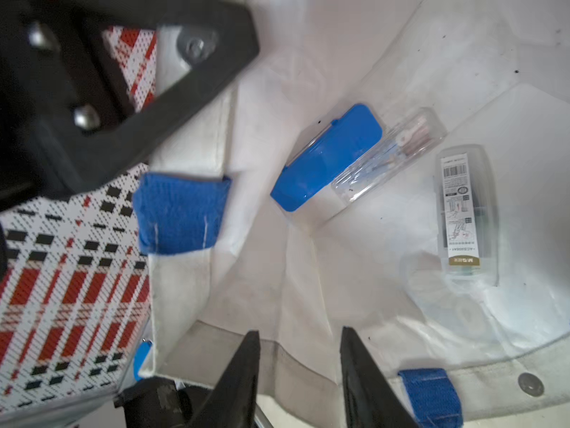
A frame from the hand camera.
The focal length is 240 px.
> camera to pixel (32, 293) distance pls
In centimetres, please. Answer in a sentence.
Looking through the camera, pixel (32, 293) is about 45.4 cm away.
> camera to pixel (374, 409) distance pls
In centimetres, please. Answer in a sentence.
Looking through the camera, pixel (374, 409) is about 6.2 cm away.
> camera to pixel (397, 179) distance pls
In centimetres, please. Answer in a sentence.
Looking through the camera, pixel (397, 179) is about 29.1 cm away.
